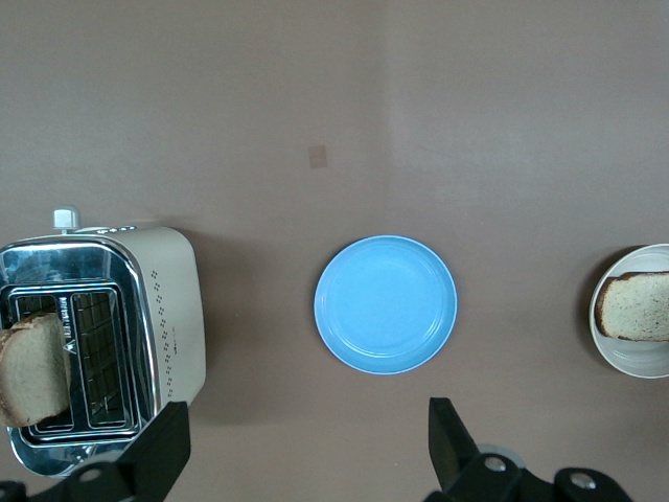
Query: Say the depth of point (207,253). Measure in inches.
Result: approximately 22in
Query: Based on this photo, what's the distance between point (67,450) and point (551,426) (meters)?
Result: approximately 0.64m
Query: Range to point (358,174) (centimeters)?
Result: approximately 56cm
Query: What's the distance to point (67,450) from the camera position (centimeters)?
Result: approximately 41cm
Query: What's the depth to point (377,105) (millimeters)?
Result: approximately 547mm
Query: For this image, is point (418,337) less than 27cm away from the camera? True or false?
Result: false
